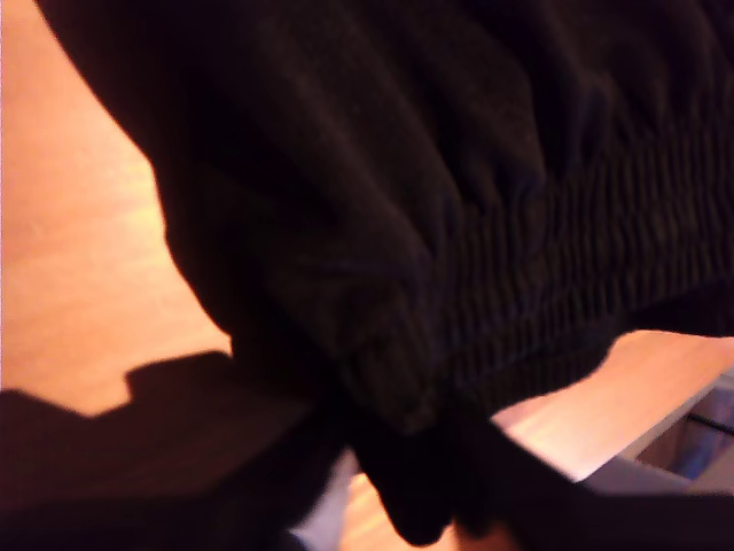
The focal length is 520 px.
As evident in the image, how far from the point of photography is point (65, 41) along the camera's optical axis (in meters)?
0.09

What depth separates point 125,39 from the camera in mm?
95

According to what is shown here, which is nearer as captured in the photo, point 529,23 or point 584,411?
point 529,23

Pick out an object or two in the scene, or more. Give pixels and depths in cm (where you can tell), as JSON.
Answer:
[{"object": "shorts", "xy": [401, 172], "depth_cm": 11.5}, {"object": "ribbed waistband", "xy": [574, 288]}]

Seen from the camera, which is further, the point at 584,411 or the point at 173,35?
the point at 584,411

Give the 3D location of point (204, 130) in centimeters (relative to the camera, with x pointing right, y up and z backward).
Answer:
(-3.5, 3.1, -10.4)

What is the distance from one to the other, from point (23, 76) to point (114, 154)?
19 millimetres

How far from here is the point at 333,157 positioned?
10.6cm

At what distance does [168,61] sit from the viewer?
99 millimetres

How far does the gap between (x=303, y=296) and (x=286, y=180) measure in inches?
0.96

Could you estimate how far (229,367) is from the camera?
11.7 cm

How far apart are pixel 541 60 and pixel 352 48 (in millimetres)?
50

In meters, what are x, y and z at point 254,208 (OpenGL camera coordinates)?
(-0.026, 0.016, -0.108)

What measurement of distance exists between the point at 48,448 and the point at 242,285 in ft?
0.16

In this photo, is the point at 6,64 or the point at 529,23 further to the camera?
the point at 529,23

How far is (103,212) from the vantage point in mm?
101

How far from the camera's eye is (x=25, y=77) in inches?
3.56

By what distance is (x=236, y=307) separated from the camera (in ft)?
0.38
